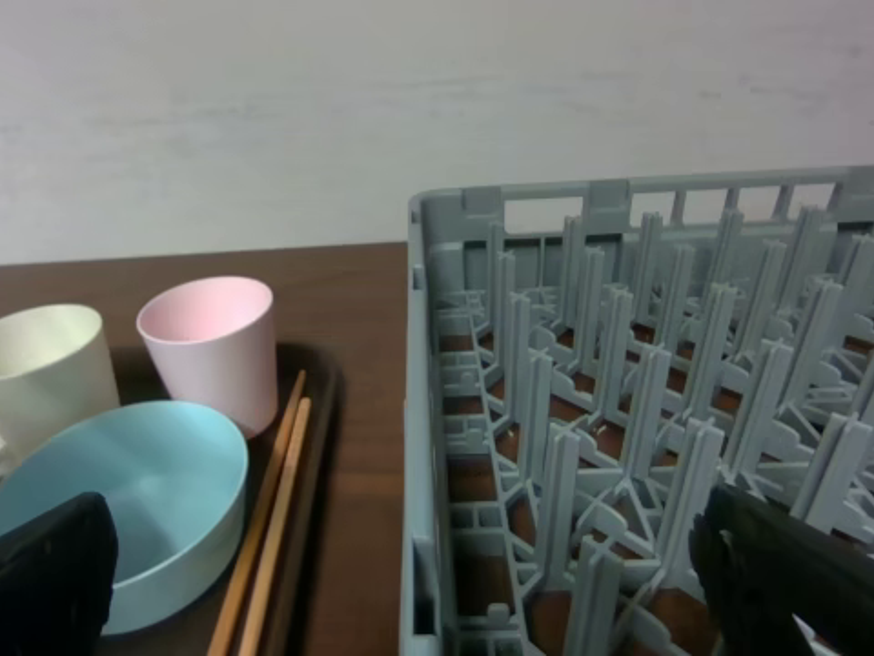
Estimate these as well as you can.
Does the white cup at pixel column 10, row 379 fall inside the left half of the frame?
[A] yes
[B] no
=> [A] yes
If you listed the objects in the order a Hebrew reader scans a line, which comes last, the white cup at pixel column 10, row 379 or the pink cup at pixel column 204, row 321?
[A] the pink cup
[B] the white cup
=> [B] the white cup
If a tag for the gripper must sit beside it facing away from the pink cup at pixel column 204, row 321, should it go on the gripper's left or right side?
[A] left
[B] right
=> [B] right
